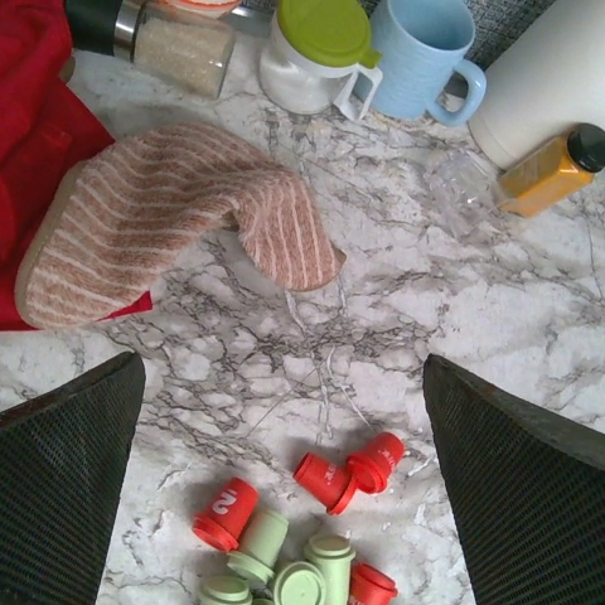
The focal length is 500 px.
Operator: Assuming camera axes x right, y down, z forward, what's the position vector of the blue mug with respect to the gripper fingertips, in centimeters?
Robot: (13.6, -27.1, 31.7)
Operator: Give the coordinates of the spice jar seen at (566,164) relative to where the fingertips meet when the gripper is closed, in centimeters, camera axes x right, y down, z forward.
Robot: (26.3, -14.6, 30.0)
